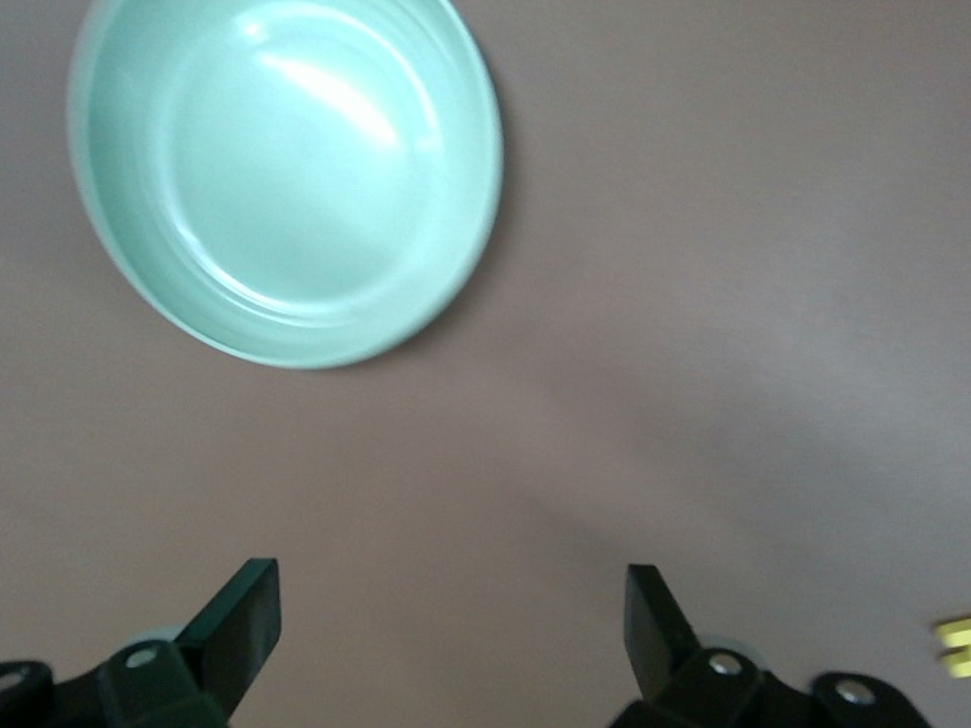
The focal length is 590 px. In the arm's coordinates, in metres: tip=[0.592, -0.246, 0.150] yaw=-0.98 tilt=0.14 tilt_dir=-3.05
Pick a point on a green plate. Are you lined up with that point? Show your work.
Green plate: at (289, 163)
Spot straight below the gripper: (490, 423)
Gap right in the image ≈ -0.098 m
Gap up in the image ≈ 0.136 m
Image right, in the arm's axes = (cos(yaw), sin(yaw)) = (cos(-0.98), sin(-0.98)) = (0.557, -0.830)
Image up, in the arm's axes = (-sin(yaw), cos(yaw)) = (0.830, 0.557)
Move = gap right × image right + gap up × image up = -0.098 × (0.557, -0.830) + 0.136 × (0.830, 0.557) = (0.058, 0.157) m
Goal = tip + move = (0.592, -0.246) + (0.058, 0.157) = (0.650, -0.089) m
Length of the move = √(0.058² + 0.157²) = 0.167 m
Lined up (within 0.02 m)? 0.167 ≥ 0.02, so no
